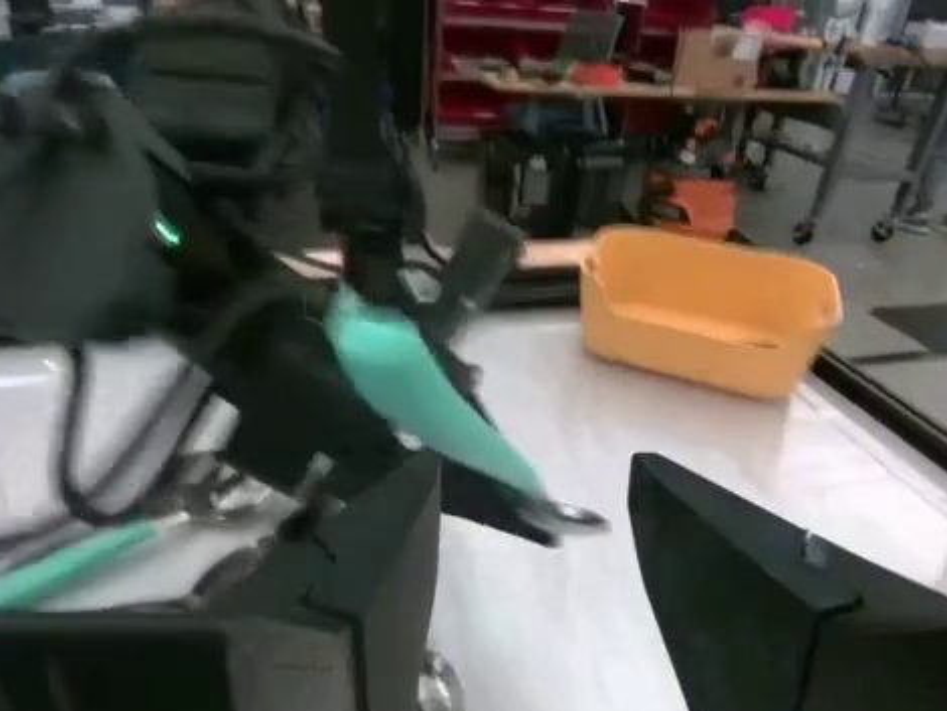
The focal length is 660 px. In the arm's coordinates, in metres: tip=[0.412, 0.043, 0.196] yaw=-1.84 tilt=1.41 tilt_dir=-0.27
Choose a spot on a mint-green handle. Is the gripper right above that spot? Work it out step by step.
Mint-green handle: at (17, 591)
Spot straight below the gripper: below the image
Offset right in the image ≈ -0.220 m
Offset up in the image ≈ 0.124 m
Image right, in the arm's axes = (cos(yaw), sin(yaw)) = (cos(-1.84), sin(-1.84)) = (-0.266, -0.964)
Image up, in the arm's axes = (-sin(yaw), cos(yaw)) = (0.964, -0.266)
Move = offset right × image right + offset up × image up = -0.220 × (-0.266, -0.964) + 0.124 × (0.964, -0.266) = (0.178, 0.179) m
New position = tip + move = (0.412, 0.043) + (0.178, 0.179) = (0.590, 0.222) m
Length of the move = √(0.178² + 0.179²) = 0.252 m
Lined up (within 0.02 m)? 0.252 ≥ 0.02, so no
